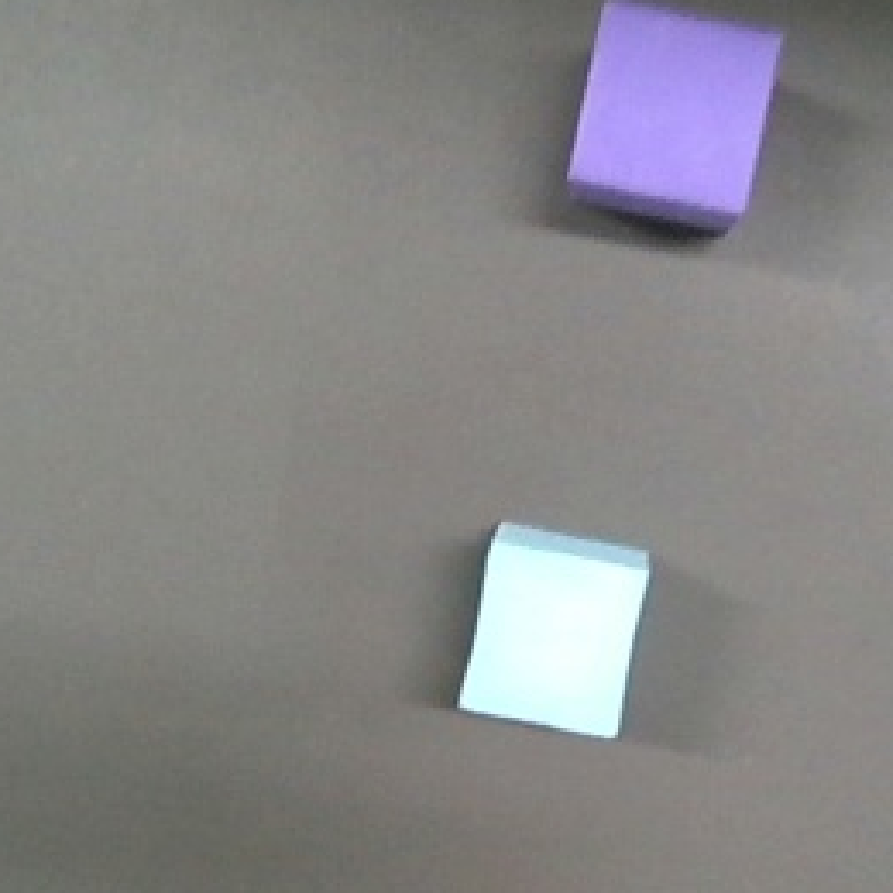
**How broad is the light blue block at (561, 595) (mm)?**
Around 55 mm, I'd say.

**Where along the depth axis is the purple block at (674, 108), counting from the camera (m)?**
About 0.449 m.

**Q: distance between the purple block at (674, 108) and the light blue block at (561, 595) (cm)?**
They're about 17.1 cm apart.

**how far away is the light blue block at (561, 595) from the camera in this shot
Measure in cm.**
Its depth is about 47.1 cm.

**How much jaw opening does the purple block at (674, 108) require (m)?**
Best guess: 0.060 m.

